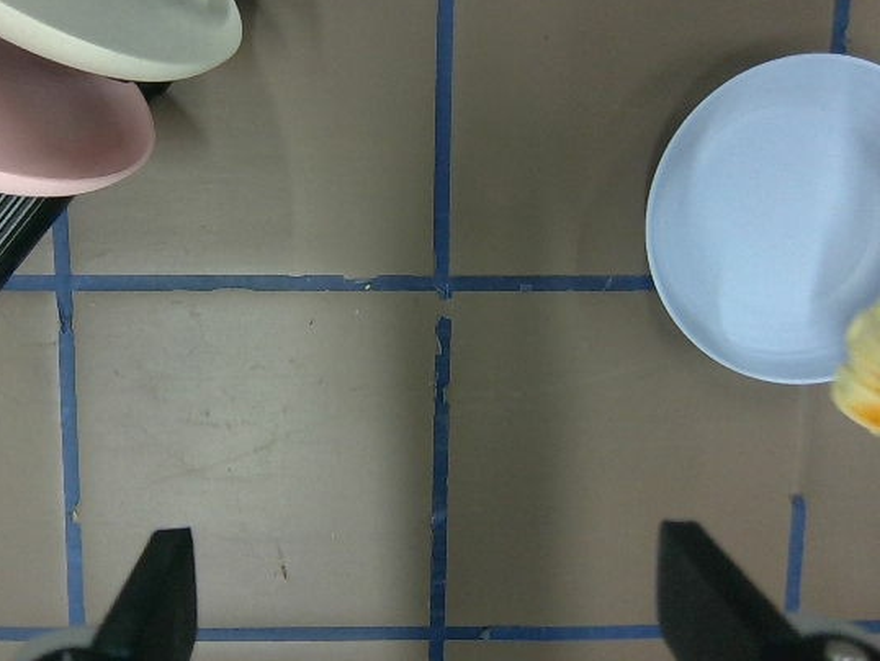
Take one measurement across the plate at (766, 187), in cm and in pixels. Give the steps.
True size ~ 19.1 cm
Edge pixels: (763, 64), (763, 378)
Size in pixels = 378 - 64 = 314 px
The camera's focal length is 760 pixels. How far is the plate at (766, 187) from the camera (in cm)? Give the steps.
Depth = focal length * true size / size in pixels = 760 * 19.1 / 314 = 46.2 cm
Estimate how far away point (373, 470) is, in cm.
49.8
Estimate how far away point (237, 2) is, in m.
0.462
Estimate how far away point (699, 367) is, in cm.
49.3
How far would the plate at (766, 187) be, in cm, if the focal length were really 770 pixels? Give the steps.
Depth = focal length * true size / size in pixels = 770 * 19.1 / 314 = 46.8 cm
